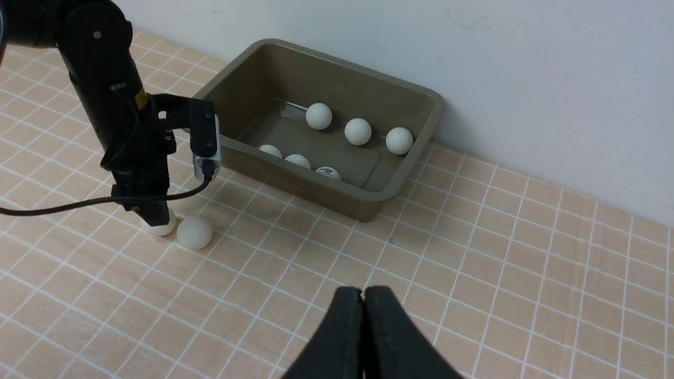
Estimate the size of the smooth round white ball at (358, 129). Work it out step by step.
True size: about 3.9 cm
Opposite edges: (358, 118), (358, 145)
Apparent size = 145 - 118 = 27 px
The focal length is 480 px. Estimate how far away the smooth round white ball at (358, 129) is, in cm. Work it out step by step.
Depth = focal length * true size / apparent size = 480 * 3.9 / 27 = 69.3 cm
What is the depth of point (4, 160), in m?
0.68
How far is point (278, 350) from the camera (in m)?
0.52
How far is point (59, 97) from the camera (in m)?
0.76
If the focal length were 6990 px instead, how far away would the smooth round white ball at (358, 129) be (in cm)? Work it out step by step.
Depth = focal length * true size / apparent size = 6990 * 3.9 / 27 = 1009.7 cm
